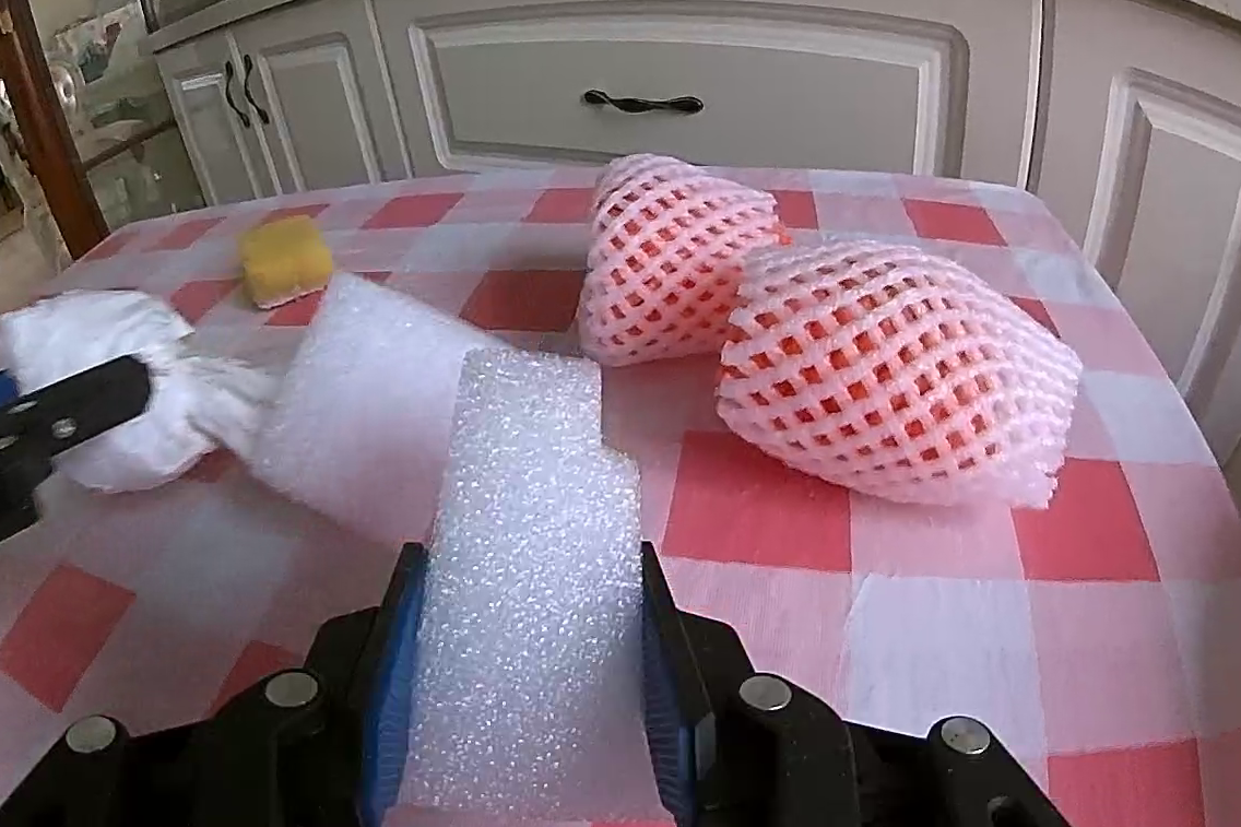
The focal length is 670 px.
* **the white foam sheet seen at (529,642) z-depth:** 100 millimeters.
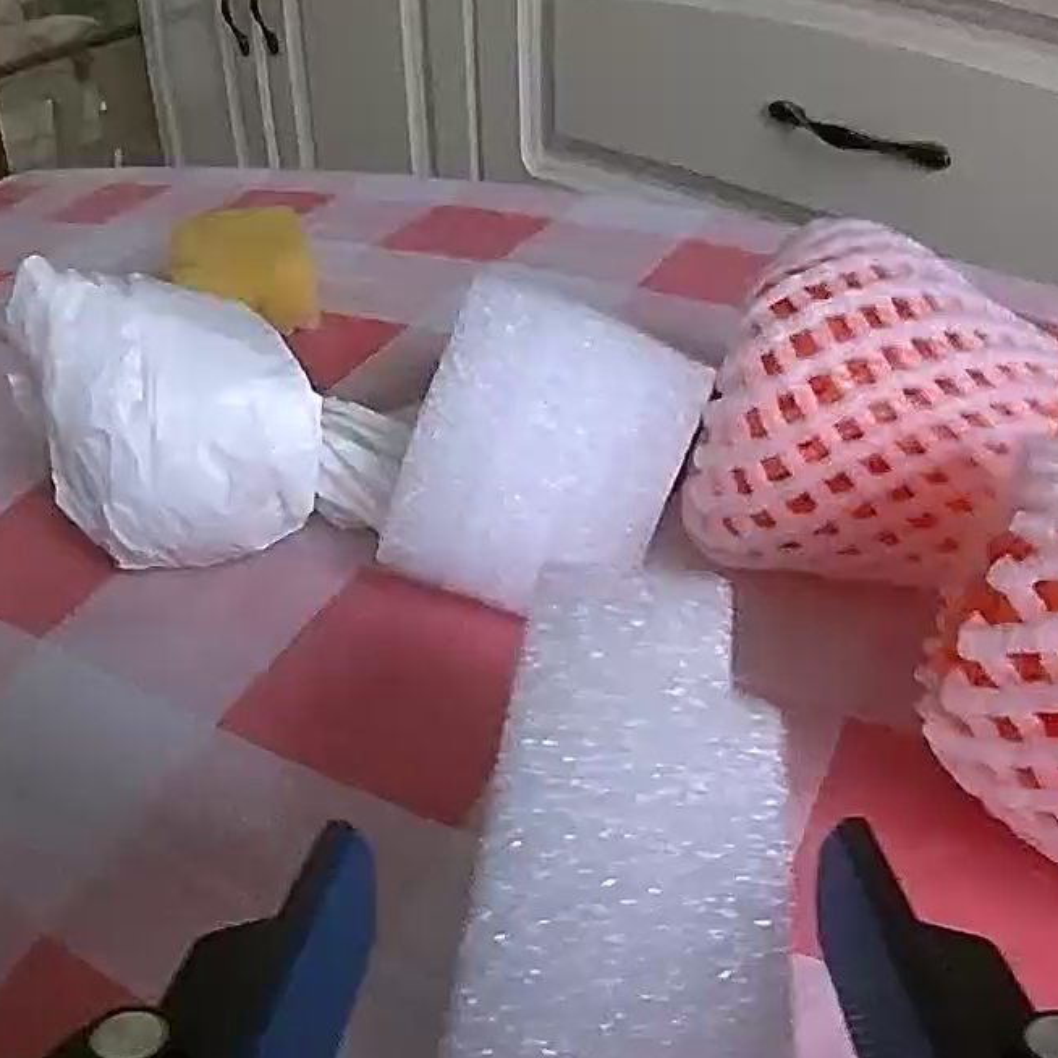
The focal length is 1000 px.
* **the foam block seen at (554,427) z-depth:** 192 millimeters.
